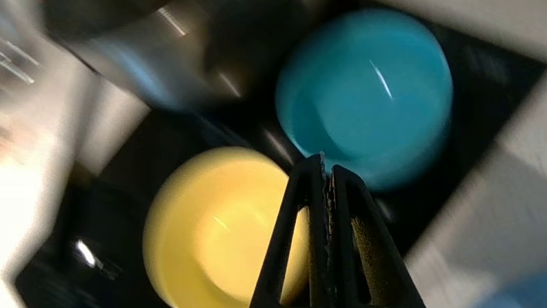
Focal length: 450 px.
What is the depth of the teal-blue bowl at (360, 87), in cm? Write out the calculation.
True size ≈ 12.6 cm
Edge pixels: (300, 48), (444, 142)
Size in pixels = sqrt((444 - 300)^2 + (142 - 48)^2) = 172 px
Distance from the camera = focal length * true size / size in pixels = 450 * 12.6 / 172 = 33.0 cm
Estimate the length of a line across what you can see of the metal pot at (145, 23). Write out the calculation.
True size ≈ 20.0 cm
Edge pixels: (45, 23), (308, 23)
Size in pixels = 308 - 45 = 263 px
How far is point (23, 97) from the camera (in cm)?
52.5
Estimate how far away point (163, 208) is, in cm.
33.7
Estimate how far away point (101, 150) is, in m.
0.443
